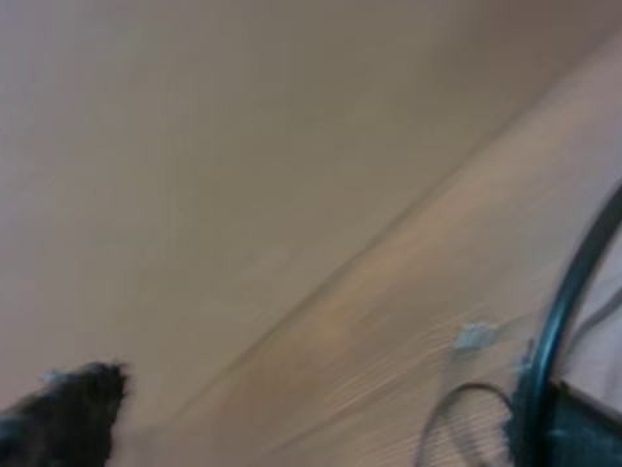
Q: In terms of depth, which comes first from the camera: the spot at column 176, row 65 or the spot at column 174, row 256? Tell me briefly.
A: That's the spot at column 176, row 65.
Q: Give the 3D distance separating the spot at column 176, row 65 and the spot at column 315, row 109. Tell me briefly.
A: The distance is about 11.8 cm.
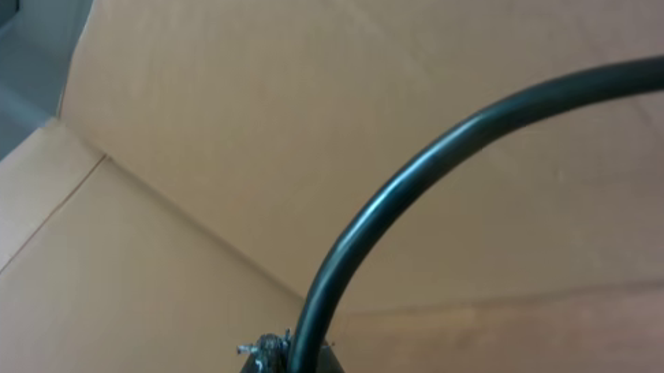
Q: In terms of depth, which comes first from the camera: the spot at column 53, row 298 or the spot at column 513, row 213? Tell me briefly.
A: That's the spot at column 513, row 213.
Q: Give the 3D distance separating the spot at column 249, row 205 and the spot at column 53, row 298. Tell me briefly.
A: The distance is about 44.7 cm.
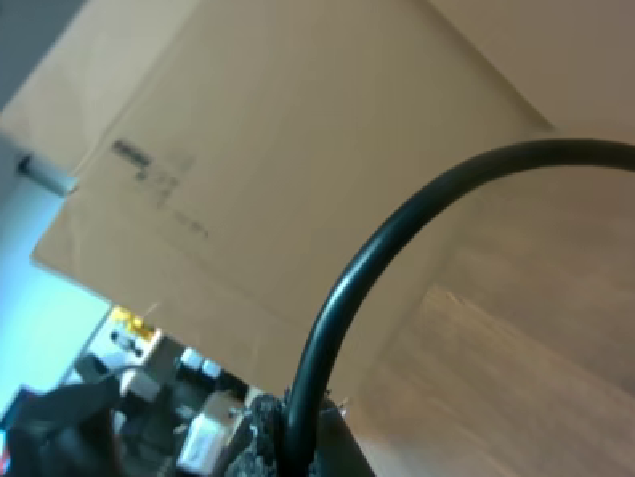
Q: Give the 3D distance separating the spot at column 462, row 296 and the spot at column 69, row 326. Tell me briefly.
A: The distance is about 343.9 cm.
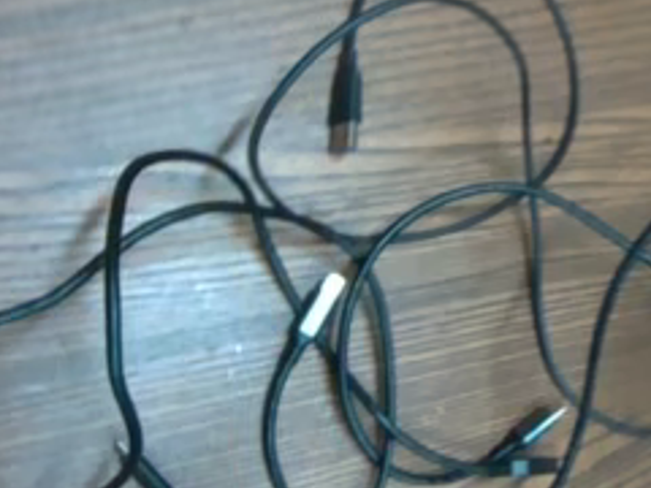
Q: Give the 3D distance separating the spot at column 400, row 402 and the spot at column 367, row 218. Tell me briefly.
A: The distance is about 8.7 cm.
